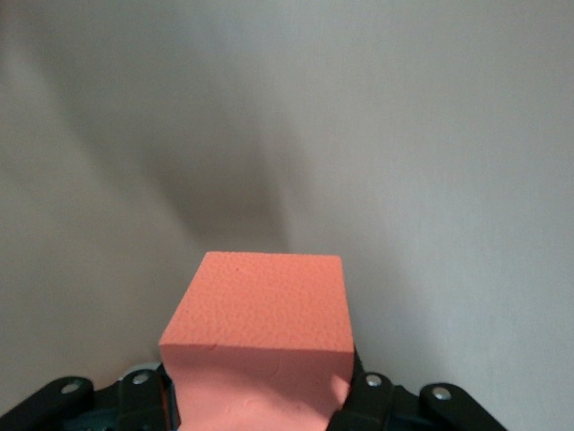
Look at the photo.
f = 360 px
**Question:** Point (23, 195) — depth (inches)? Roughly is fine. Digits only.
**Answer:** 11

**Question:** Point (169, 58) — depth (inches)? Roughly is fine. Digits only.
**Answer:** 10

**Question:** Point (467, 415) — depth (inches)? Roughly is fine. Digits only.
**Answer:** 4

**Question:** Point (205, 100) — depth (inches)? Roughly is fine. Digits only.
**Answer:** 10

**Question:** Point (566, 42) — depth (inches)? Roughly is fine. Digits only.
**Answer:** 9

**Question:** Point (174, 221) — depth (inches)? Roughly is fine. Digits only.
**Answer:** 11

